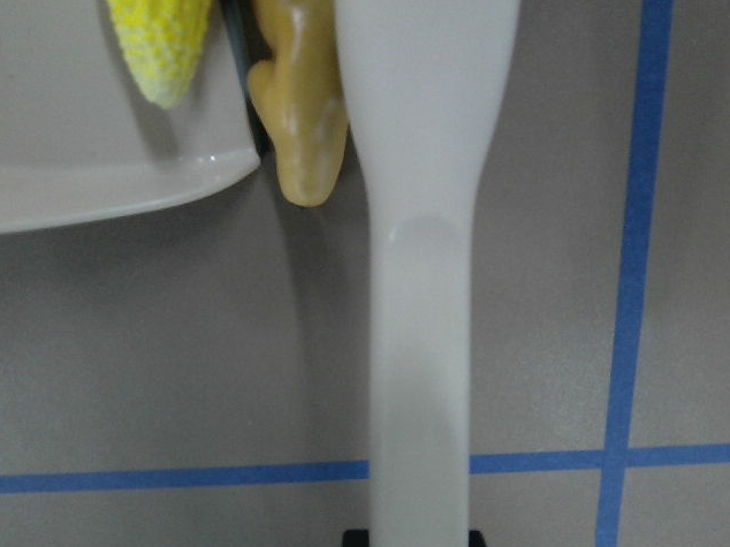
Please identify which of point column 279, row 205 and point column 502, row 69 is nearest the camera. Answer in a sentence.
In the comparison between point column 279, row 205 and point column 502, row 69, the closer to the camera is point column 502, row 69.
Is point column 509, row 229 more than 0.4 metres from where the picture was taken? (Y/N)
N
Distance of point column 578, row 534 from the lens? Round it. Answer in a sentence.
Relative to the camera, point column 578, row 534 sits at a depth of 0.24 metres.
